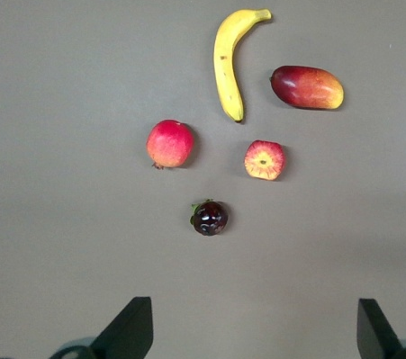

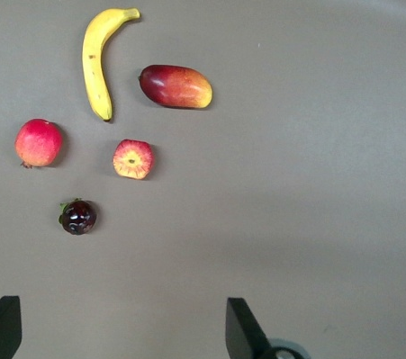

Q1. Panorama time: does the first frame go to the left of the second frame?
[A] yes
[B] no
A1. A

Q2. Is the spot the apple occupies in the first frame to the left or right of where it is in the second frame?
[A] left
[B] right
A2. B

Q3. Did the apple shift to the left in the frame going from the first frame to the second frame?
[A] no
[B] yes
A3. B

